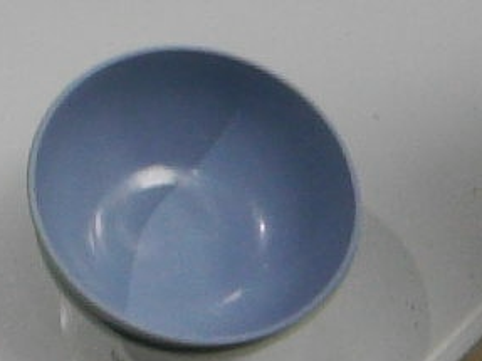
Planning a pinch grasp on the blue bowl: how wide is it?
133 mm

